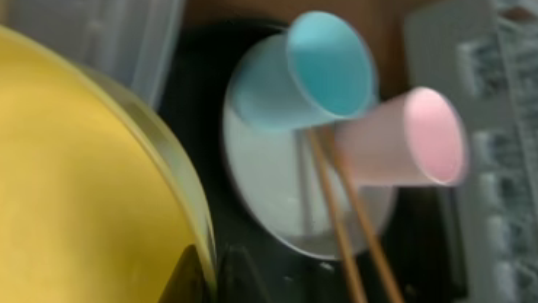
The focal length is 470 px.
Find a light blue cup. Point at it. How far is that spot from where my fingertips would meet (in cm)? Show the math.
Where the fingertips would meet: at (214, 269), depth ≈ 9.5 cm
Light blue cup: at (281, 99), depth ≈ 31.5 cm
Forward = object depth − fingertip depth = 31.5 − 9.5 = 22.0 cm
Right of the fingertips ≈ 4.2 cm
Down from the fingertips ≈ -3.5 cm
Distance = √(forward² + right² + down²) = √(22.0² + 4.2² + (-3.5)²) = 22.7 cm
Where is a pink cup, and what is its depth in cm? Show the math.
Pixel: (403, 144)
Edge pixels: (338, 136), (464, 136)
Size in the image = 464 − 338 = 126 px
Physical size ≈ 10.1 cm
Depth = focal length × physical size / size in the image = 470 × 10.1 / 126 = 37.7 cm
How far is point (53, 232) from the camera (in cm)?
13.7
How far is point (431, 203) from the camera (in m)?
0.459
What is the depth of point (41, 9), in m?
0.310
